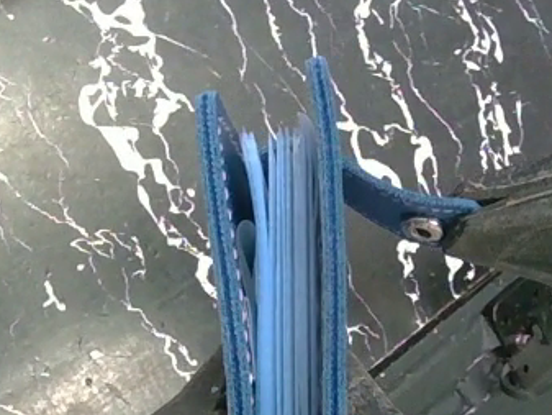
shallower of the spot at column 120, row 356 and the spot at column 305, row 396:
the spot at column 305, row 396
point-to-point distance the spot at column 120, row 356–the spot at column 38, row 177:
9.4 centimeters
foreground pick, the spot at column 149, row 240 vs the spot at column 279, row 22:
the spot at column 149, row 240
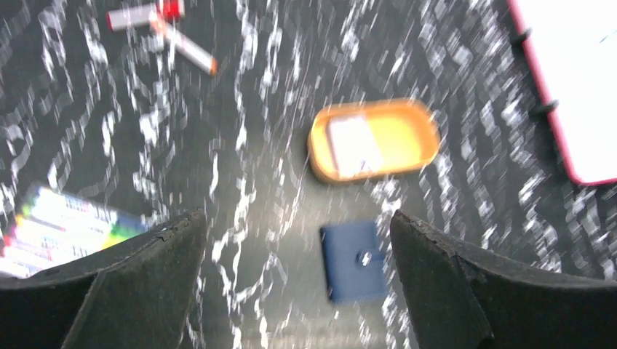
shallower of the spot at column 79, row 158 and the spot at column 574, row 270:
the spot at column 79, row 158
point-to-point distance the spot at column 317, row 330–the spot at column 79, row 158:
38.2 centimeters
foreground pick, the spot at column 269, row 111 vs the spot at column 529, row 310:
the spot at column 529, row 310
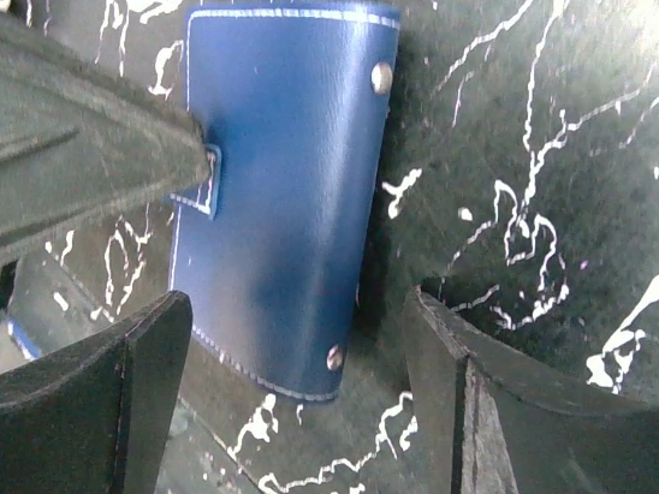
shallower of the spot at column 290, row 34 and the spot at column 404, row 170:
the spot at column 290, row 34
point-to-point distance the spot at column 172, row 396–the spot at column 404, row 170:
8.6 centimeters
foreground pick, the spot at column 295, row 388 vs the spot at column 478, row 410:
the spot at column 478, row 410
